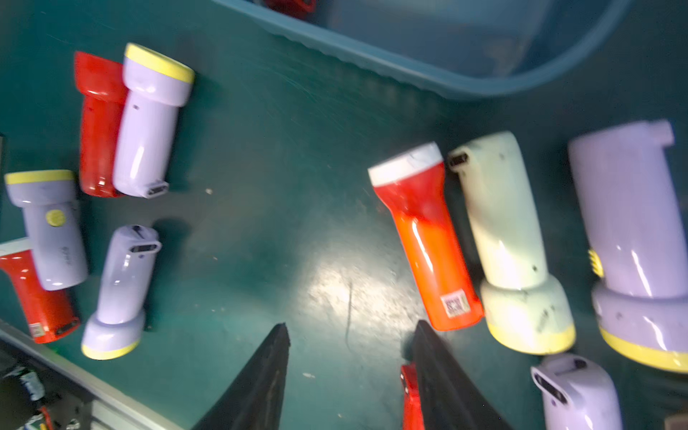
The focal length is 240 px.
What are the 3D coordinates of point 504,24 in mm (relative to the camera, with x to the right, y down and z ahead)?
(111, -116, 163)

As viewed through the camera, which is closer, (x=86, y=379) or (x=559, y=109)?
(x=559, y=109)

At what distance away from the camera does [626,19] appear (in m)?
0.148

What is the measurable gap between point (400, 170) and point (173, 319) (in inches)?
11.05

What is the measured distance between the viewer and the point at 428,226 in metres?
0.161

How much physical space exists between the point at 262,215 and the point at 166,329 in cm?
17.3

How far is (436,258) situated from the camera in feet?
0.535

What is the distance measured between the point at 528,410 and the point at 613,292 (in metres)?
0.107

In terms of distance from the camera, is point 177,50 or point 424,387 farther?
point 177,50

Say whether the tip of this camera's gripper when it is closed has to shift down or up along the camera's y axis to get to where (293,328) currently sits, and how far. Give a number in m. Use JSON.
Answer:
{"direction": "down", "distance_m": 0.054}

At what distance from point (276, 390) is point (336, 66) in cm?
20.0

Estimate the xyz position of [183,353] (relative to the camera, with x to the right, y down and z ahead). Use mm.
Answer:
(-173, 148, 262)

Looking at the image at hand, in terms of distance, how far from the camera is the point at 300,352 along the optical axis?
227 millimetres

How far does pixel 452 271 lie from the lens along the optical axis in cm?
16.3

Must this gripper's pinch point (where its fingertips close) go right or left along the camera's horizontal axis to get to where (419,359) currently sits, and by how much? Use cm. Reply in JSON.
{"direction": "right", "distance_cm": 2.4}

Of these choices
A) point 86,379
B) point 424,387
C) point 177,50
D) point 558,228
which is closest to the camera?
point 424,387

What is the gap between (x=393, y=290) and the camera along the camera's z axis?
0.200m

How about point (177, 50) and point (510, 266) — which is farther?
point (177, 50)

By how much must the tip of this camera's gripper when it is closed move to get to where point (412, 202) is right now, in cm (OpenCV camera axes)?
(4.1, -5.5, 6.3)

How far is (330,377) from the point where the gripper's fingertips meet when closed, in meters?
0.159

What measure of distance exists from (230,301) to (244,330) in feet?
0.098

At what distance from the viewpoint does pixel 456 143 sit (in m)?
0.179

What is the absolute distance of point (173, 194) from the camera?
0.246 m

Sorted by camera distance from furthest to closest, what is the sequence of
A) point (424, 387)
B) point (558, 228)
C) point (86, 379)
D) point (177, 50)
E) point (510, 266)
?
point (86, 379), point (177, 50), point (558, 228), point (510, 266), point (424, 387)

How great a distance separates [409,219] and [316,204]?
0.272ft

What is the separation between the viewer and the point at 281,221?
0.219 meters

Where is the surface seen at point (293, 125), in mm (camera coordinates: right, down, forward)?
(-42, -67, 208)
